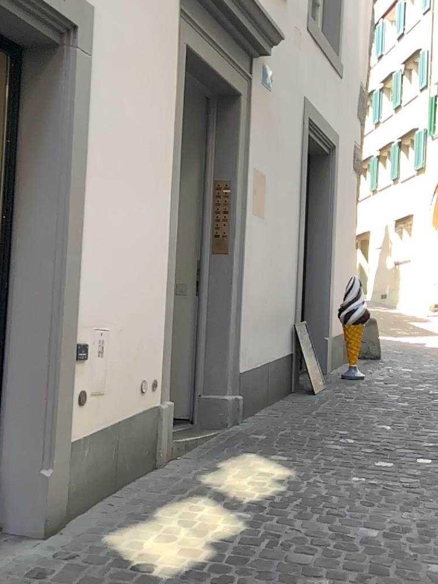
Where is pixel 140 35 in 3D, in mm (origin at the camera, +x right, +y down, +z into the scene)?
(-396, -1288, 4600)

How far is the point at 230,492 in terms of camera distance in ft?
14.8

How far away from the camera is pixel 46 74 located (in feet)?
12.7

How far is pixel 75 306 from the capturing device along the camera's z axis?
12.9 ft

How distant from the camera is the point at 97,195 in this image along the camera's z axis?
4.11 meters

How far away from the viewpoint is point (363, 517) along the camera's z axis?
163 inches

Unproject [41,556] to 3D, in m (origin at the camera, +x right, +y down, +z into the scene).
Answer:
(-0.68, 1.01, 3.52)

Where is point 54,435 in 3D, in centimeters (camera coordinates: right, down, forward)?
(-68, 60, 382)

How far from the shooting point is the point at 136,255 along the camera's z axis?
457 cm

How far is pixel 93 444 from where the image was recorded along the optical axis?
4239 millimetres

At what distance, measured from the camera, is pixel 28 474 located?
3.79 metres

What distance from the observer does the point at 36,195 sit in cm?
386
